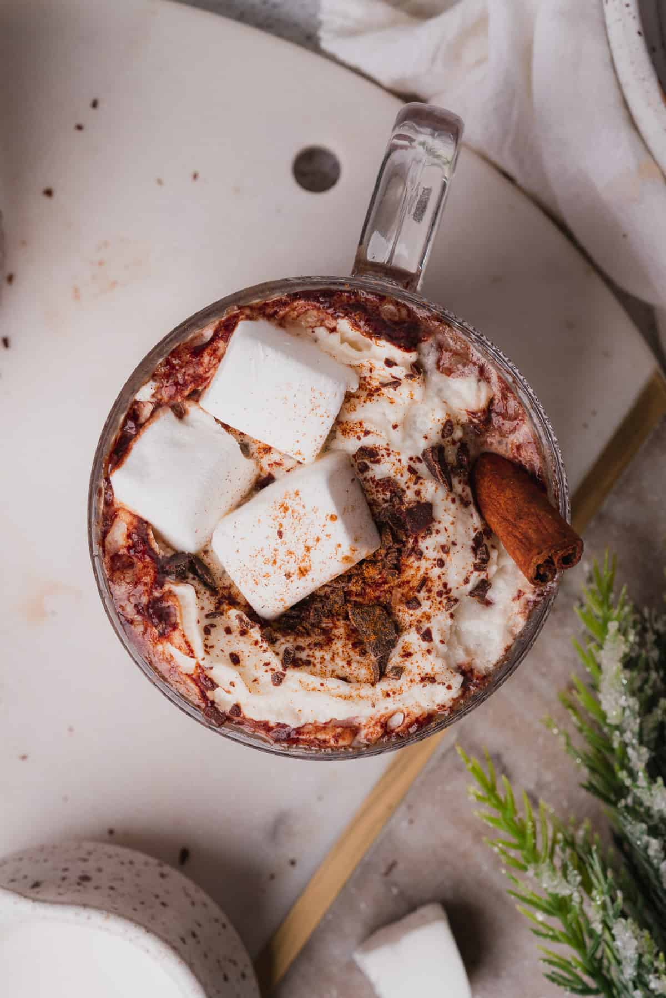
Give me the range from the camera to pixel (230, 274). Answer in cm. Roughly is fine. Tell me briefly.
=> In this image, the depth of pixel (230, 274) is roughly 27 cm.
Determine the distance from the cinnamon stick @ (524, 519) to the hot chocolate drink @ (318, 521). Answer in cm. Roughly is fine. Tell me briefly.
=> The Euclidean distance from the cinnamon stick @ (524, 519) to the hot chocolate drink @ (318, 521) measures 4 cm.
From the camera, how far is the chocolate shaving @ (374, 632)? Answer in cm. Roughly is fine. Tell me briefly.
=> Looking through the camera, the chocolate shaving @ (374, 632) is about 23 cm away.
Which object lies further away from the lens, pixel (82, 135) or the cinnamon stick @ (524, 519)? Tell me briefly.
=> Comparing pixel (82, 135) with the cinnamon stick @ (524, 519), the object at greater depth is pixel (82, 135).
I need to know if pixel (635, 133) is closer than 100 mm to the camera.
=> no
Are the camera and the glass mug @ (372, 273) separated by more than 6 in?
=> yes
